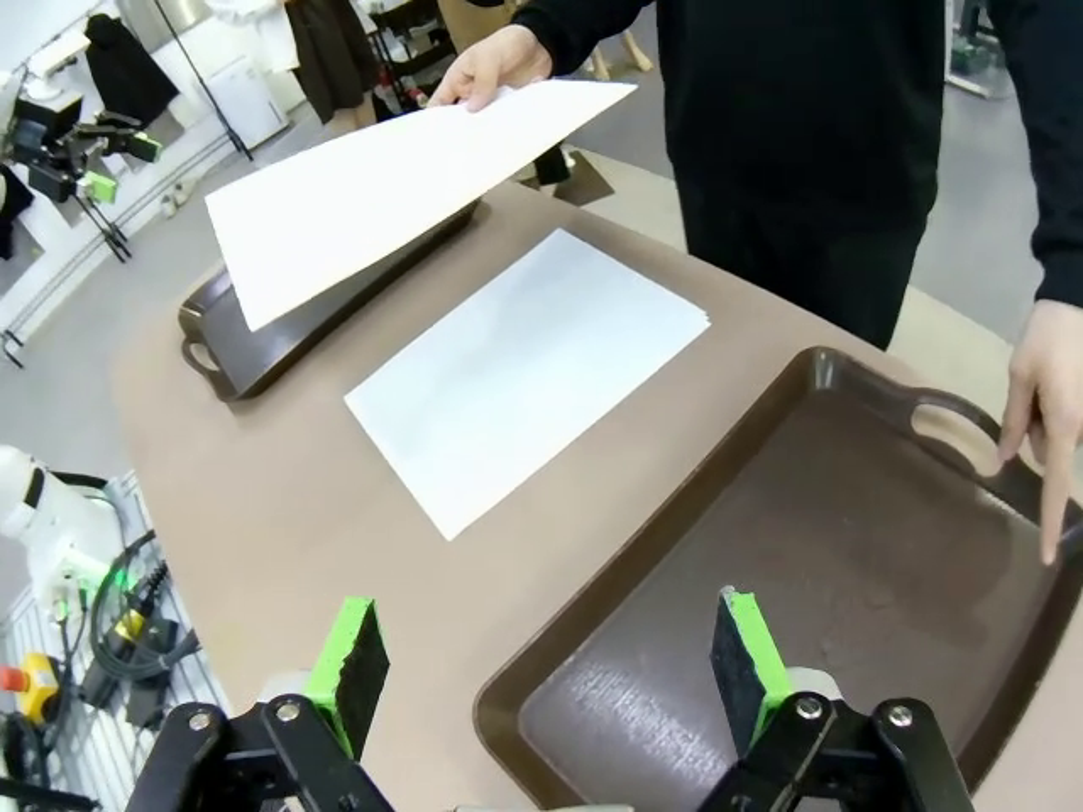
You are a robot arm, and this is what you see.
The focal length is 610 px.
- Which vertical edge of the picture, left or right, is nearest to the tray @ (892, 570)?
(A) left
(B) right
- B
- With columns numbered from the left edge, is the column shift that would bring the tray @ (892, 570) to the centre negative or positive?
(A) positive
(B) negative
- B
